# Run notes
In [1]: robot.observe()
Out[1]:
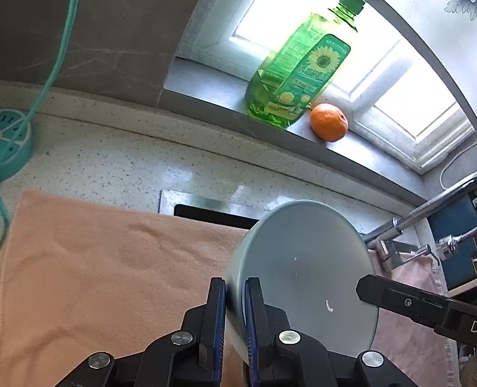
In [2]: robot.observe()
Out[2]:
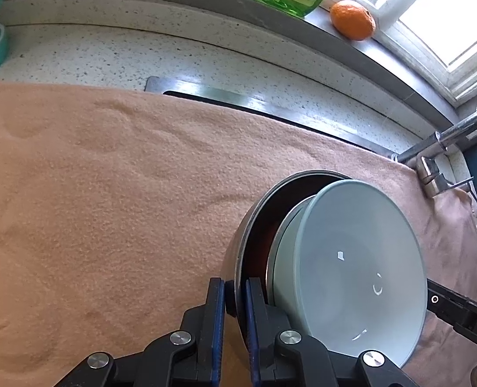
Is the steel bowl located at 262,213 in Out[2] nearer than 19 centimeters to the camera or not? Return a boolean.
true
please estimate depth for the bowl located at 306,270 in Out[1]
roughly 16.1 centimeters
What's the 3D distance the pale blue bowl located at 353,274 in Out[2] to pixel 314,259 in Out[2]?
roughly 3.3 centimeters
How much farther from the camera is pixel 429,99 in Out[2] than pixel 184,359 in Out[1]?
38.3 centimeters
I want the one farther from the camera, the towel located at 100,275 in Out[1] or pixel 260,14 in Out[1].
pixel 260,14 in Out[1]
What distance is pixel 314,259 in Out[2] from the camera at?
roughly 13.1 centimeters
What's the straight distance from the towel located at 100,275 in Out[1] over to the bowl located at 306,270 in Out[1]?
roughly 19.9 centimeters
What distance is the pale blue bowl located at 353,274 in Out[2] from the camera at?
roughly 14.1 centimeters
